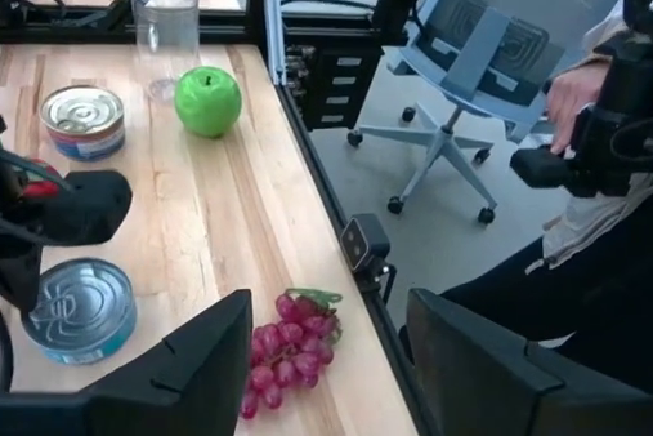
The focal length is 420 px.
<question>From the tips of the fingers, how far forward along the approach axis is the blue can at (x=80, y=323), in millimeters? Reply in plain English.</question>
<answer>In the gripper's forward direction, the gap from the tips to the blue can at (x=80, y=323) measures 193 millimeters.</answer>
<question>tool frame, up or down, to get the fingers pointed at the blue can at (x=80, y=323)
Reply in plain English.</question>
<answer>To aim directly at the blue can at (x=80, y=323), the end effector must shift, in its own frame, down.</answer>
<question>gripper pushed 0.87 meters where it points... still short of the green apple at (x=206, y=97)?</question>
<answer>no</answer>
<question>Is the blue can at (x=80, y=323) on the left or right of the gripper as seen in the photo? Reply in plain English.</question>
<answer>Relative to my fingers, the blue can at (x=80, y=323) is on my left.</answer>
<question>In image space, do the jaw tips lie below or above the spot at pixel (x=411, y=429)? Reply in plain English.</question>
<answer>In the photo, the jaw tips are above the spot at pixel (x=411, y=429).</answer>
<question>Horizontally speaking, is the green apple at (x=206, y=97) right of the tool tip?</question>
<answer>no</answer>
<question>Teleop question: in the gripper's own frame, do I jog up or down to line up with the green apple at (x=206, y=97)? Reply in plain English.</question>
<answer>To aim directly at the green apple at (x=206, y=97), the end effector must shift, in its own frame, up.</answer>
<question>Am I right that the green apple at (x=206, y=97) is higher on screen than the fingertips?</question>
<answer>Yes.</answer>
